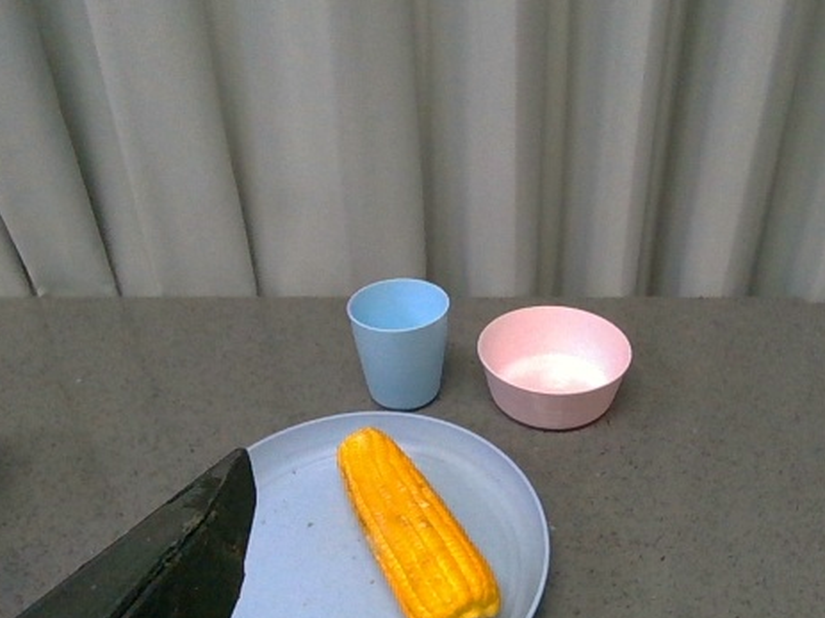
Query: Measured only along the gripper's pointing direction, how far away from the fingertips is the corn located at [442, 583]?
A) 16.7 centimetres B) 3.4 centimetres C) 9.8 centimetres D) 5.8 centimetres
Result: A
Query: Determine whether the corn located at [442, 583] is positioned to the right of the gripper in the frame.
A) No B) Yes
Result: A
